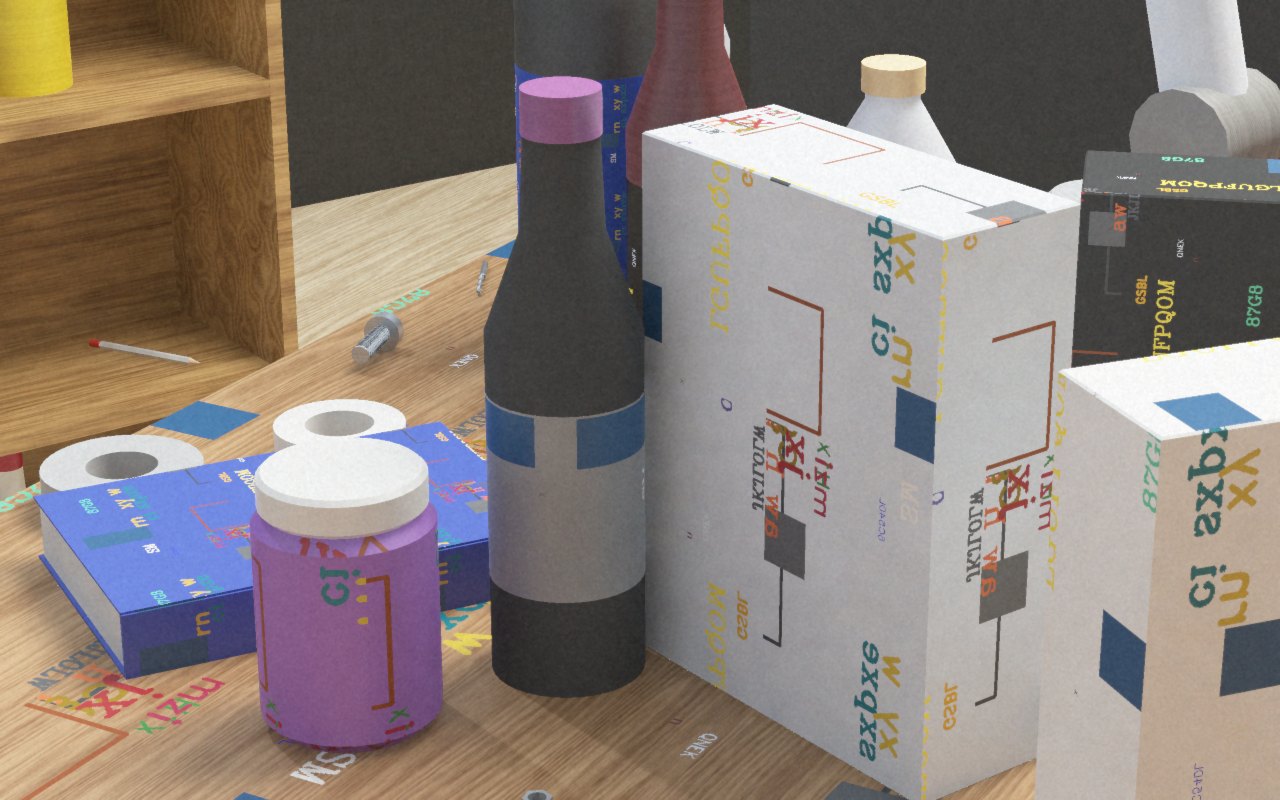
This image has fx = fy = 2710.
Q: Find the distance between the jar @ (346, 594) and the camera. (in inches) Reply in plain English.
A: It's 37.9 inches away.
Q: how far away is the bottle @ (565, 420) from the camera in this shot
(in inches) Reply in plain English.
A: About 39.0 inches from the camera.
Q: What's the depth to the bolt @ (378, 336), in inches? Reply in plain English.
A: About 53.9 inches.
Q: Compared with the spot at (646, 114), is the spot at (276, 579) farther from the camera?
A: no
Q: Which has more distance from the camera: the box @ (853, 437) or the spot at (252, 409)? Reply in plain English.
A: The spot at (252, 409) is the more distant one.
